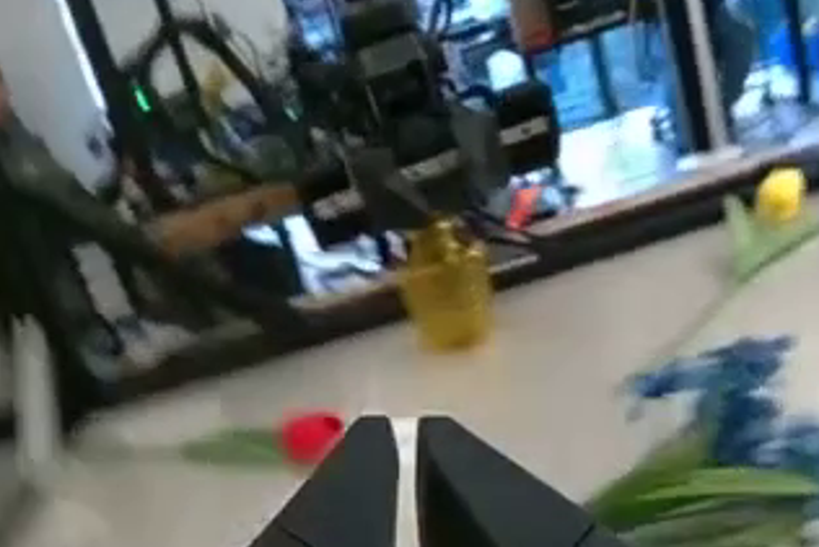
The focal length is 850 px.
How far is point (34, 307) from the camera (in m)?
0.767
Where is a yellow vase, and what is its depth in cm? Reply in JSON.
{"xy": [444, 283], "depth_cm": 62.8}
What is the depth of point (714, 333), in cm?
53.6
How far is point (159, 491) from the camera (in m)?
0.548
